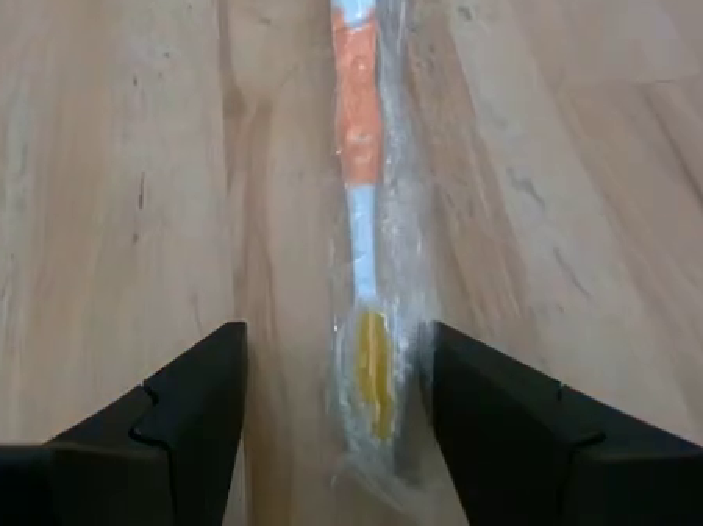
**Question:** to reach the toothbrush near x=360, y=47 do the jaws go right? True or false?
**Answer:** true

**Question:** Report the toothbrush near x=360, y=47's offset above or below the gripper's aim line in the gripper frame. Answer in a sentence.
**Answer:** On the wrist cam picture, the toothbrush near x=360, y=47 is away from where the fingers aim, vertically, by 61 millimetres up.

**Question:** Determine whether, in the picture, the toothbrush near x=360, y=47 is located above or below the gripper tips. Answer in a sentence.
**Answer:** In the picture, the toothbrush near x=360, y=47 is above the gripper tips.

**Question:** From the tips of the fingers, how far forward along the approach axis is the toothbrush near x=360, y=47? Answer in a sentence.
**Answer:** Depth-wise, along the approach, the toothbrush near x=360, y=47 lies in front of the fingers by 63 millimetres.

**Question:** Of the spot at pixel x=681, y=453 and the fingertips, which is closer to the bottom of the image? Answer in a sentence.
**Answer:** The spot at pixel x=681, y=453 is closer to the bottom edge than the fingertips.

